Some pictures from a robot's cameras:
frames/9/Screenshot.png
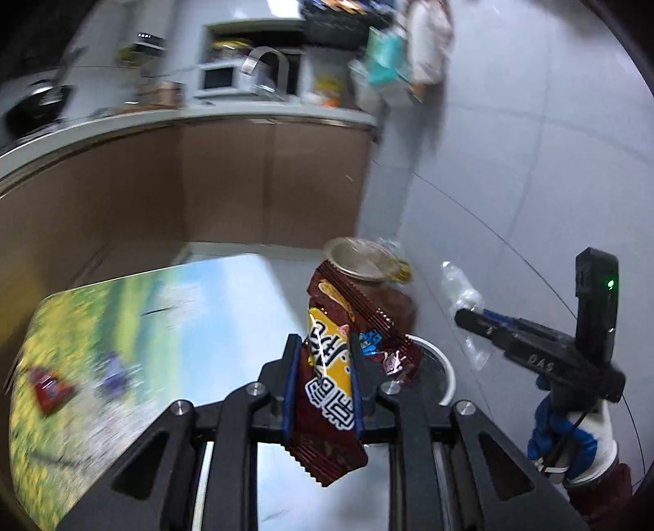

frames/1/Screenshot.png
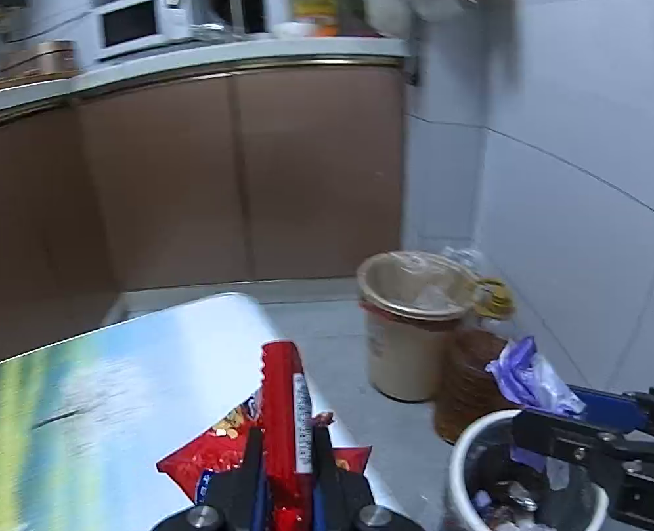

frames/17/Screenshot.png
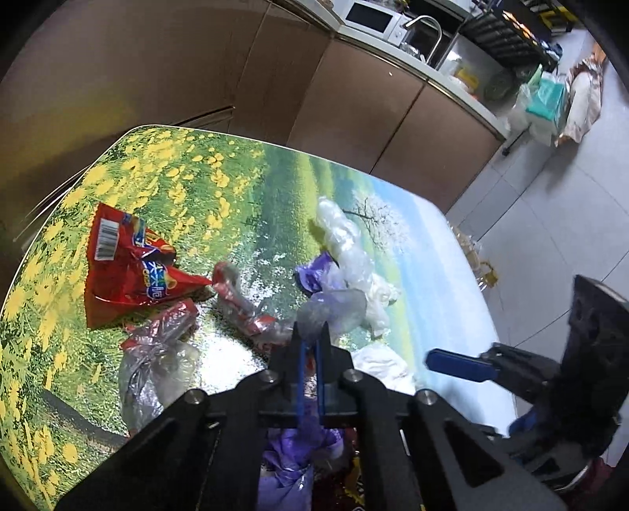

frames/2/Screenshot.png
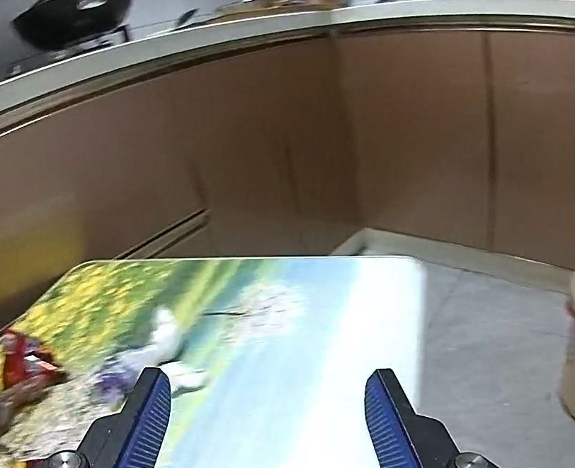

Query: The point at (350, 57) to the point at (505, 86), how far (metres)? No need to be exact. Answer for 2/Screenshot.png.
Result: 0.45 m
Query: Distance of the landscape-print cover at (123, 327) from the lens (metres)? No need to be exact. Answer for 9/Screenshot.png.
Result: 0.32 m
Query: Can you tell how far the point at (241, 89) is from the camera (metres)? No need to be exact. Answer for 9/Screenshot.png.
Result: 1.17 m
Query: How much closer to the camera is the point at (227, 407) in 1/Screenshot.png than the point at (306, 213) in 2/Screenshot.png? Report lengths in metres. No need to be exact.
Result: 0.91 m
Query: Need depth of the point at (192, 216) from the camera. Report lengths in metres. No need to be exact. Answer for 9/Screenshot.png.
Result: 1.15 m
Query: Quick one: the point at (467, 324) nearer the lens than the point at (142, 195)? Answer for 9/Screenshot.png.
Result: Yes
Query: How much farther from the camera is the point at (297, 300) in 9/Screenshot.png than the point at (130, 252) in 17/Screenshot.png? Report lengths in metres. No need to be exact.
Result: 1.00 m
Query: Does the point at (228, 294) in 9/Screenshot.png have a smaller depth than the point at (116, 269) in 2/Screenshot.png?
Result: Yes
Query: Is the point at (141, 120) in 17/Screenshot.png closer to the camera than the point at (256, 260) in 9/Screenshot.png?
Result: Yes
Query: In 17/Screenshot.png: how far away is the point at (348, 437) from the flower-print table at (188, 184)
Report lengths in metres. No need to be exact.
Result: 0.26 m
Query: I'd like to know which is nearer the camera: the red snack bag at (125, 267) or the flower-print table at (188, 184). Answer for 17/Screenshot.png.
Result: The red snack bag
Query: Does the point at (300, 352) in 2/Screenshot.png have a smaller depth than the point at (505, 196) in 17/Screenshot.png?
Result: Yes
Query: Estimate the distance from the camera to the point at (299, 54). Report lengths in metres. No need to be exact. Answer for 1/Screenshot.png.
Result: 0.93 m
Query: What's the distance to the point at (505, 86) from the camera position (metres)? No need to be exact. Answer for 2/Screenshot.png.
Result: 0.95 m
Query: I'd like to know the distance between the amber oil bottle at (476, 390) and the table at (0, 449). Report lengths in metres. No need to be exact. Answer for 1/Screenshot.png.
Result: 0.75 m
